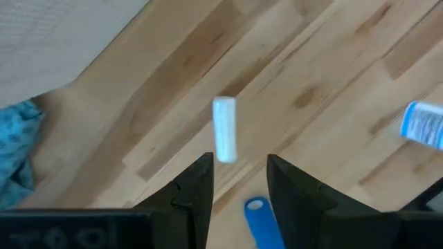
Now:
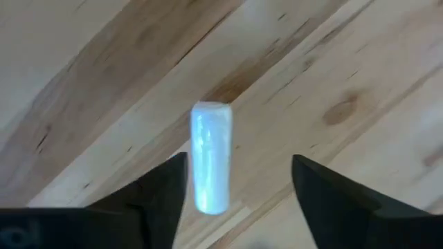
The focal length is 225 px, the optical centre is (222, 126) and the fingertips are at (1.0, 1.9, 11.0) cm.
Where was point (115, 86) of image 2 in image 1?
[171, 90]
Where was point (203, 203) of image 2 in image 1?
[223, 156]
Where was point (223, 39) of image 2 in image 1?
[230, 59]
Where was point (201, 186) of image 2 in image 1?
[220, 144]
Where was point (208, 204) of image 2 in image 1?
[226, 157]
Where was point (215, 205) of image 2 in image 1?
[230, 158]
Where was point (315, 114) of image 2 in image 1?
[289, 101]
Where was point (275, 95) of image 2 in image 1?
[262, 90]
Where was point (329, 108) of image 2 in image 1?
[297, 97]
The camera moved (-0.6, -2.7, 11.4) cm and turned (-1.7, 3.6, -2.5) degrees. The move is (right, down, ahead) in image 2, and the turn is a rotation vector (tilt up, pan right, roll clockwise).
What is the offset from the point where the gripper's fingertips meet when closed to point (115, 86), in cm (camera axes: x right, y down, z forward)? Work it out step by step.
In image 1: (171, 90)
Lens distortion: small
Without the rotation = (171, 90) rotated by (1.7, -3.6, 2.5) degrees = (157, 80)
Parallax in x = 157 - 115 = 42 px
Pixels from centre = 157 - 222 = -65 px
Depth = (focal length × move right - pixels from centre × move ahead) / parallax = (225 × (-0.6) - (-65) × 11.4) / 42 = (-135 - (-741)) / 42 = 606 / 42 = 14.4 cm
Right of the camera = (x - centre x) × depth / focal length = (115 - 222) × 14.4 / 225 = -6.8 cm
Down from the camera = (y - centre y) × depth / focal length = (86 - 126) × 14.4 / 225 = -2.6 cm
Offset = (right, down, depth) - fingertips = (-6.8, -2.6, 14.4) - (1.0, 1.9, 11.0) = (-7.8, -4.5, 3.4) cm
Between the fingers? no
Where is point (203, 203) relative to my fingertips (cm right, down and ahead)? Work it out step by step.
In image 1: (223, 156)
Lens distortion: small
Without the rotation = (223, 156) rotated by (1.7, -3.6, 2.5) degrees = (208, 149)
Parallax in y = 149 - 203 = -54 px
Pixels from centre = 149 - 126 = 23 px
Depth = (focal length × move down - pixels from centre × move ahead) / parallax = (225 × (-2.7) - 23 × 11.4) / (-54) = (-607.5 - 262.2) / (-54) = -869.7 / (-54) = 16.1 cm
Right of the camera = (x - centre x) × depth / focal length = (203 - 222) × 16.1 / 225 = -1.4 cm
Down from the camera = (y - centre y) × depth / focal length = (203 - 126) × 16.1 / 225 = 5.5 cm
Offset = (right, down, depth) - fingertips = (-1.4, 5.5, 16.1) - (1.0, 1.9, 11.0) = (-2.4, 3.6, 5.1) cm
Between the fingers? no
